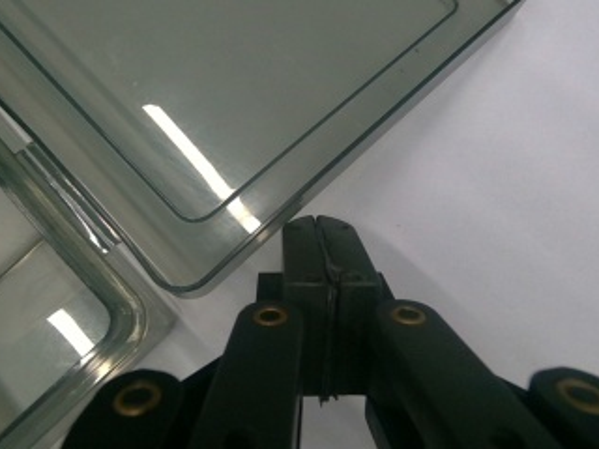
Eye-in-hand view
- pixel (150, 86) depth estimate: 125 millimetres
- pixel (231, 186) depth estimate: 119 millimetres
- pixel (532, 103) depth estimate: 124 millimetres
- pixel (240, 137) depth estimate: 122 millimetres
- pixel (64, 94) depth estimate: 124 millimetres
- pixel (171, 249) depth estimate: 114 millimetres
